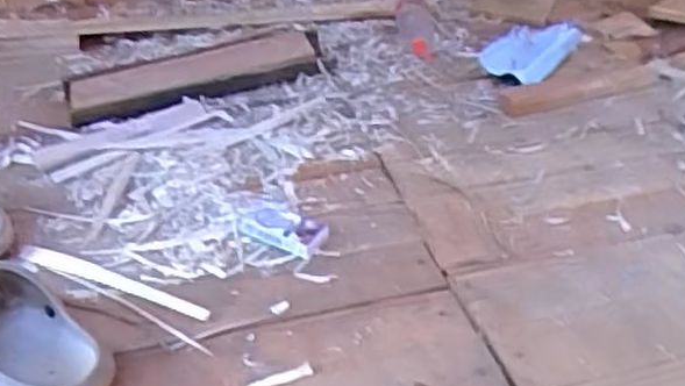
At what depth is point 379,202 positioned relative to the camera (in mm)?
1033

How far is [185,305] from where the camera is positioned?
2.846 feet

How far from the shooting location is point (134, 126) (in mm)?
1144

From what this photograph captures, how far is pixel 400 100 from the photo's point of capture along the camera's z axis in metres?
1.265

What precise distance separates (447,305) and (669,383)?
0.767 ft

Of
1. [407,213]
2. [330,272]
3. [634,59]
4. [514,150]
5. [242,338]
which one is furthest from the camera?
[634,59]

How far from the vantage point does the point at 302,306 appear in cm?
87.3

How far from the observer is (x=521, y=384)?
2.560 ft

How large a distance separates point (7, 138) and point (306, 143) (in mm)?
427

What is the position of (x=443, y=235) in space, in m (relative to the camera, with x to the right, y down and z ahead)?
(0.123, 0.051, 0.970)

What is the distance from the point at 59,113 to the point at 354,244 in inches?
20.34

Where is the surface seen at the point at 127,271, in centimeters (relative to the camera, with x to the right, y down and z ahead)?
(-24.5, 8.9, 92.1)

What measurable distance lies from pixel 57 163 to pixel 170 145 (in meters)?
0.150

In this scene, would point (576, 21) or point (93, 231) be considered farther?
point (576, 21)

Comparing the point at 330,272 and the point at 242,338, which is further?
the point at 330,272

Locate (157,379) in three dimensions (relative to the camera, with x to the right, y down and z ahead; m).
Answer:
(-0.179, 0.181, 0.792)

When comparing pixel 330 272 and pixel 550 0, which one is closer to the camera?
pixel 330 272

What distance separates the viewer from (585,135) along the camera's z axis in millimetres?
1162

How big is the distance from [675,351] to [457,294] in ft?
0.752

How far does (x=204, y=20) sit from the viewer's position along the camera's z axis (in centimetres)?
144.3

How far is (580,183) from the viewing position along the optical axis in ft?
3.467

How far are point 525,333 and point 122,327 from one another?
419mm

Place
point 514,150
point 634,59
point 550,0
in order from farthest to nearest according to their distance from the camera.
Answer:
point 550,0 → point 634,59 → point 514,150
